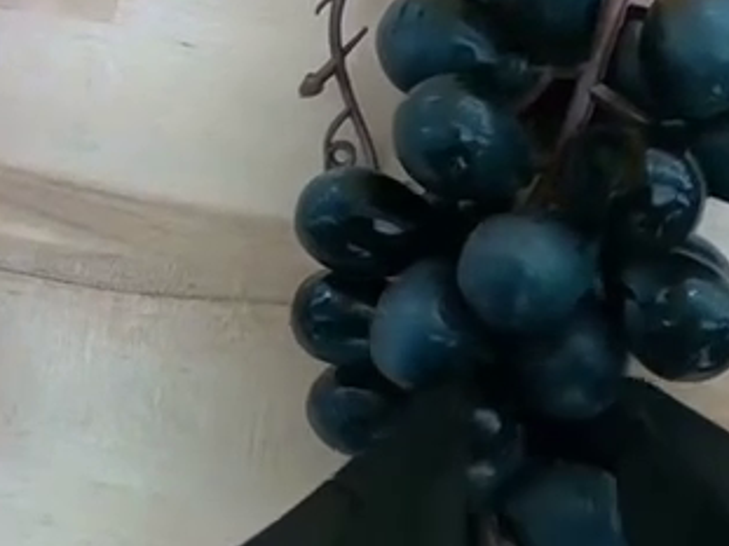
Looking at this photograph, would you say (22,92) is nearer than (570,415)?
No

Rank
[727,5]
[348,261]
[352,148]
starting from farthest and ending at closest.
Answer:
[352,148] > [348,261] > [727,5]

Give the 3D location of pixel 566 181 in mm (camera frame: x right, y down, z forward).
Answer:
(27, -12, 101)

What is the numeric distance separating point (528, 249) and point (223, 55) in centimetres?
8.7

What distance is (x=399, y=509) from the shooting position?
0.068 metres

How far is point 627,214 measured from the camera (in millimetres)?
96

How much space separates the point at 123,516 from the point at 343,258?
78mm

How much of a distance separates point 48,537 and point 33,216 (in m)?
0.063

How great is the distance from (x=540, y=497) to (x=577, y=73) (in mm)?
59

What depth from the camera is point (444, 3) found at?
0.344ft

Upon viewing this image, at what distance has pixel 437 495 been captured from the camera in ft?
0.246

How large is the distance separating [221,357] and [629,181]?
8.8 centimetres

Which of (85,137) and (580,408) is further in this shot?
(85,137)

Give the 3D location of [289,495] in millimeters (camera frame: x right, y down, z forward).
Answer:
(-14, 43, 148)

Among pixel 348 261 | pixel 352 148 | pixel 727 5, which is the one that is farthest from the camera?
pixel 352 148

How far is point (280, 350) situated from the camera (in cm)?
15.0

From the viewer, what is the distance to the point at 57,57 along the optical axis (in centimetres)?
16.2

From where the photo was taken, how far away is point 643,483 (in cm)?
8.6

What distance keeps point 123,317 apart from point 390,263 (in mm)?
68

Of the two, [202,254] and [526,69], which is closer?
[526,69]

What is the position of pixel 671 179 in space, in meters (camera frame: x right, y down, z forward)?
(0.039, -0.012, 0.094)

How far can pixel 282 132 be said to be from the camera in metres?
0.152

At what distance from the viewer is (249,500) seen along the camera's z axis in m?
0.150
